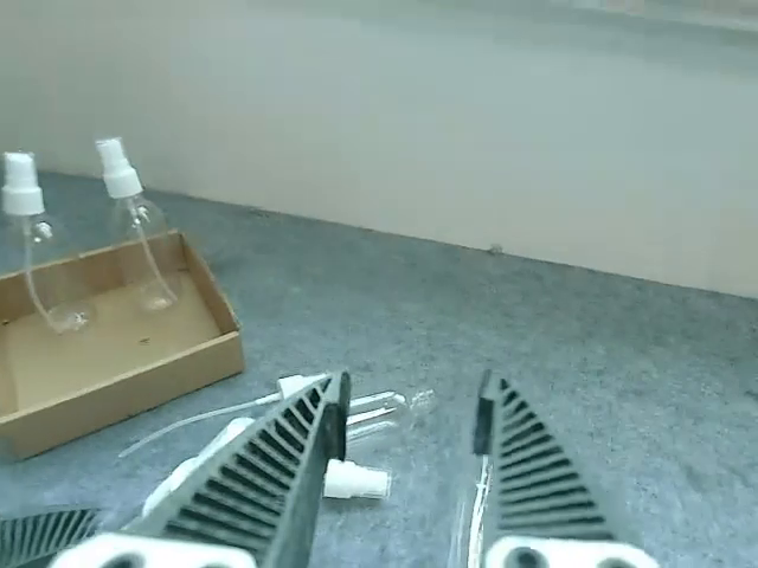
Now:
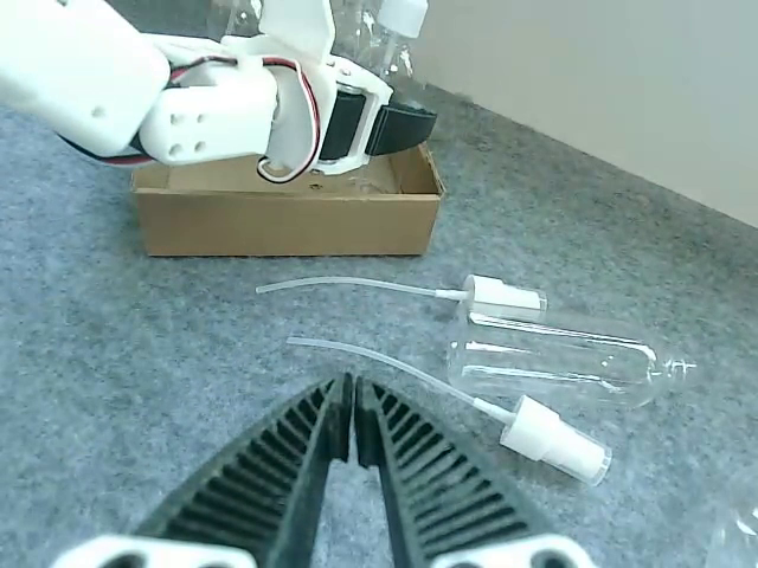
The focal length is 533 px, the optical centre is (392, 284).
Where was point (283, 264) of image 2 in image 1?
[135, 422]
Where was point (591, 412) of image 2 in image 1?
[382, 446]
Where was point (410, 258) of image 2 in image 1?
[234, 376]
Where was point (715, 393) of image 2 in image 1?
[460, 396]
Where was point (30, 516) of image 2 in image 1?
out of view
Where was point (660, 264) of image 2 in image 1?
[415, 307]
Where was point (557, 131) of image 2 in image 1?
[325, 215]
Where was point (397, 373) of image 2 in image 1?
hidden
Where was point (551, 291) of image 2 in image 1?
[342, 361]
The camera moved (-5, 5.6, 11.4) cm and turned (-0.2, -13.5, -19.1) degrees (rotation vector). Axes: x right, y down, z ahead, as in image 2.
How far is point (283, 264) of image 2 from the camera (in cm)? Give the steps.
In image 1: (135, 422)
Lens distortion: small
Without the rotation = (135, 422) rotated by (0.2, 13.5, 19.1) degrees = (247, 344)
Shift in y = 344 − 264 = 80 px
Pixels from centre = 344 − 284 = 60 px
Depth = (focal length × move down − pixels from centre × move ahead) / shift = (533 × 5.6 − 60 × 11.4) / 80 = (2984.8 − 684) / 80 = 2300.8 / 80 = 28.8 cm
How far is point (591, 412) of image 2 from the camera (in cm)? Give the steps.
In image 1: (382, 446)
Lens distortion: small
Without the rotation = (382, 446) rotated by (0.2, 13.5, 19.1) degrees = (453, 454)
Shift in x = 453 − 591 = -138 px
Pixels from centre = 453 − 392 = 61 px
Depth = (focal length × move right − pixels from centre × move ahead) / shift = (533 × (-5) − 61 × 11.4) / (-138) = (-2665 − 695.4) / (-138) = -3360.4 / (-138) = 24.4 cm
